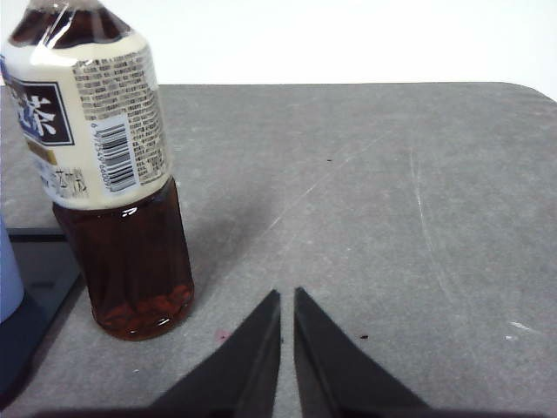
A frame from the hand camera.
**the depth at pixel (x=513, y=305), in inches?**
Roughly 10.7 in.

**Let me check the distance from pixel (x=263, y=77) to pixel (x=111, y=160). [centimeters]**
Roughly 54.0 cm.

